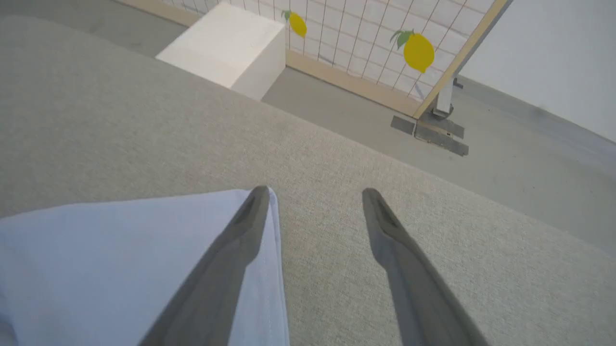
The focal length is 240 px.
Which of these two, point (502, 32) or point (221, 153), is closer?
point (221, 153)

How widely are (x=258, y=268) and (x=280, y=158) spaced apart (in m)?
0.11

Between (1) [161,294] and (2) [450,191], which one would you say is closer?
(1) [161,294]

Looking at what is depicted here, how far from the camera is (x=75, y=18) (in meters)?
0.82

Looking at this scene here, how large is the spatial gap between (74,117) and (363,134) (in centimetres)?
63.4

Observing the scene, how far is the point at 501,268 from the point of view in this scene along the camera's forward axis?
0.22m

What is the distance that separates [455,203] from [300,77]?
67.5 centimetres

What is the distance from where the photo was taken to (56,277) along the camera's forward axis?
166mm

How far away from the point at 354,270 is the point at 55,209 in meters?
0.25

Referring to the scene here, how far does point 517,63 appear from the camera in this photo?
2.191 feet

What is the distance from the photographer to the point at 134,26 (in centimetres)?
82.0

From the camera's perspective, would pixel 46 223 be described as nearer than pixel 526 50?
Yes

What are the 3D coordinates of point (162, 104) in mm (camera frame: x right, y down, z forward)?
(-158, -73, 253)

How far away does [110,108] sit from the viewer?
24.1cm

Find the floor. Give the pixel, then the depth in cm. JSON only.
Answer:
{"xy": [500, 168], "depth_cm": 70.9}

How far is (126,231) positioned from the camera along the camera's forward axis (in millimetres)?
186

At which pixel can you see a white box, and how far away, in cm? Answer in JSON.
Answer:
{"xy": [230, 47], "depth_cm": 61.5}

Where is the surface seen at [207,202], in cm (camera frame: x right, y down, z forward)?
(-8.8, 2.6, 20.5)

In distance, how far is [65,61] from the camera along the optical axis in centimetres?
26.8
